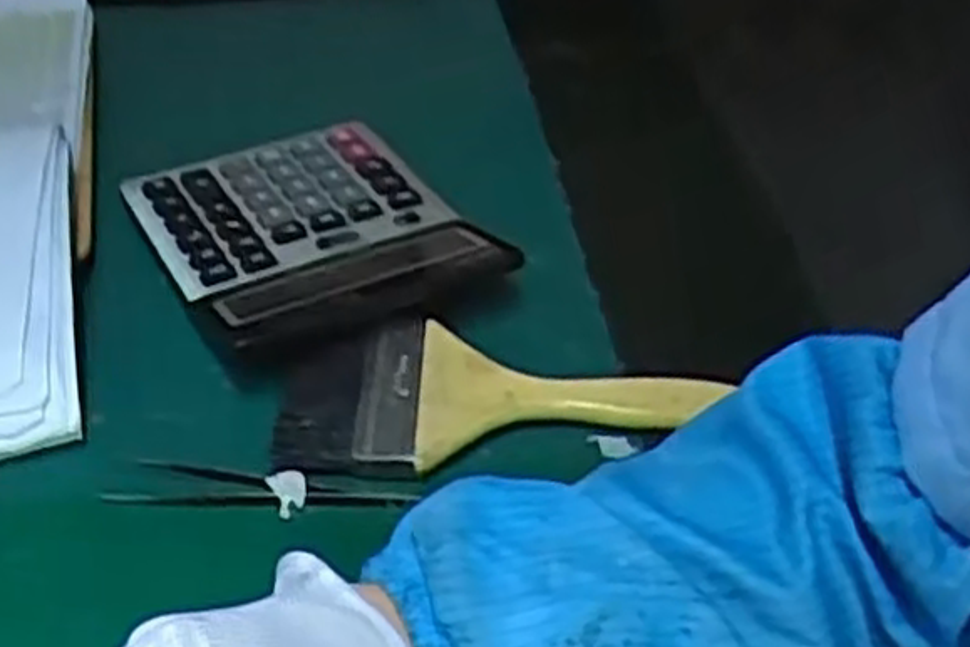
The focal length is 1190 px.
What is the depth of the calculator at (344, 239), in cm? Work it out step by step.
Edge pixels: (199, 330), (514, 246)
Physical size ≈ 16.3 cm
Apparent size = √((514 - 199)² + (330 - 246)²) = 326 px
Depth = focal length × physical size / apparent size = 1190 × 16.3 / 326 = 59.5 cm
